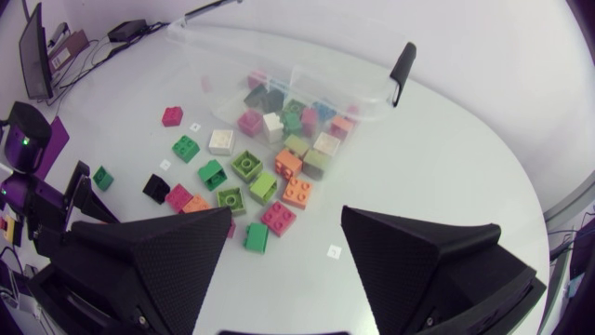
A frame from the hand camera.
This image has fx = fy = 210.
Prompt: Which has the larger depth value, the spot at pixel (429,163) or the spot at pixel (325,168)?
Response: It's the spot at pixel (429,163).

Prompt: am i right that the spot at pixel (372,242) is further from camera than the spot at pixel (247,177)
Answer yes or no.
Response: No.

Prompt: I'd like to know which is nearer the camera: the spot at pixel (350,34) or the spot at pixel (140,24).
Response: the spot at pixel (350,34)

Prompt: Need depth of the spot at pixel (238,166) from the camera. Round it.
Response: The spot at pixel (238,166) sits about 29 centimeters away.

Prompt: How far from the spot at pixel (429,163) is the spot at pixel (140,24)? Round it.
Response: It's about 109 centimeters.

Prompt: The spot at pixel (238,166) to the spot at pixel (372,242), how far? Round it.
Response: approx 24 centimeters

